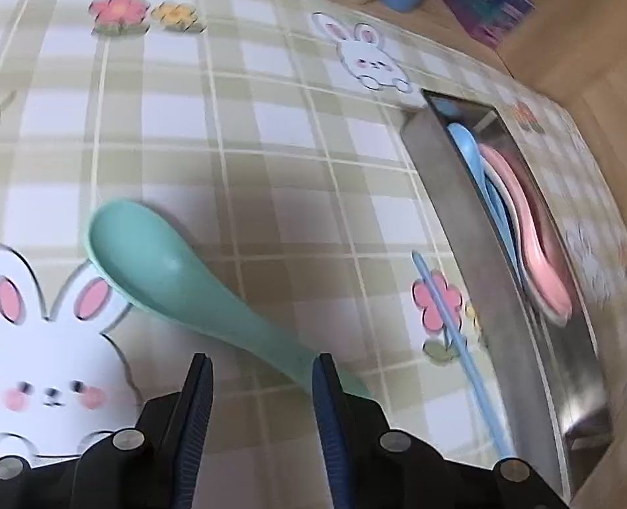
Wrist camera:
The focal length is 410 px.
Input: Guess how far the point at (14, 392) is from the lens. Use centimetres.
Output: 11.8 centimetres
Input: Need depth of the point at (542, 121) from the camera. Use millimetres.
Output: 469 millimetres
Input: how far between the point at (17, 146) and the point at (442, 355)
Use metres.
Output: 0.251 metres
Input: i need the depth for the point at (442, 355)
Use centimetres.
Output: 22.0 centimetres
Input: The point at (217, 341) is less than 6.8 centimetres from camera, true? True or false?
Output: false
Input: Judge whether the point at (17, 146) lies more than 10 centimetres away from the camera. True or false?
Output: true
